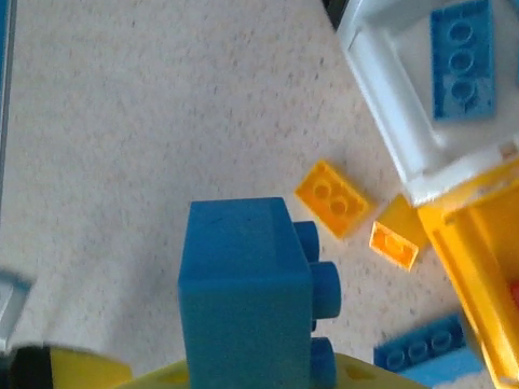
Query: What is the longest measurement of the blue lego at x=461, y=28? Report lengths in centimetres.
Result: Approx. 6.3 centimetres.
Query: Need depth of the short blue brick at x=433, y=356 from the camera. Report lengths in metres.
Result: Approx. 0.255 metres.
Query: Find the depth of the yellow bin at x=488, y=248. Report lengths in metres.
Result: Approx. 0.240 metres.
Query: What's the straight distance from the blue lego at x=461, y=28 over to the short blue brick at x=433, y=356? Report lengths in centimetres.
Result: Approx. 19.1 centimetres.
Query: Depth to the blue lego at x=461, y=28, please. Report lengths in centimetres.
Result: Approx. 23.5 centimetres.
